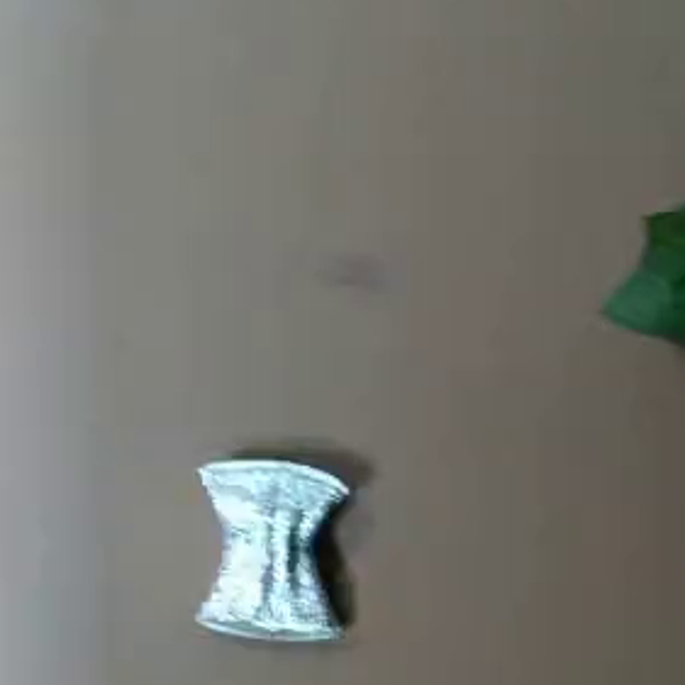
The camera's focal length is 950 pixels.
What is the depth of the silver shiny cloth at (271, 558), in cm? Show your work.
Real size ≈ 11.4 cm
Opposite edges: (267, 637), (276, 461)
Size in pixels = √((276 - 267)² + (637 - 461)²) = 176 px
Depth = focal length × real size / size in pixels = 950 × 11.4 / 176 = 61.5 cm
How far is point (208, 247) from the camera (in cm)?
61.3
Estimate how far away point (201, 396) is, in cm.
62.1
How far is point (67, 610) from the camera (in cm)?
63.5
